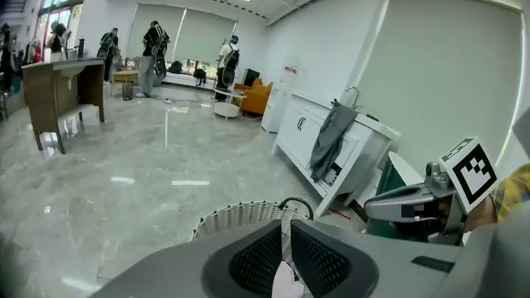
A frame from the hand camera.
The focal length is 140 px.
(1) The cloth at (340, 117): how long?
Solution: Around 58 cm long.
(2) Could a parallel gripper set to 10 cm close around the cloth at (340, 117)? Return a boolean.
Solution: False
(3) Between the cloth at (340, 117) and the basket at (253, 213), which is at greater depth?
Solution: The cloth, it's more distant.
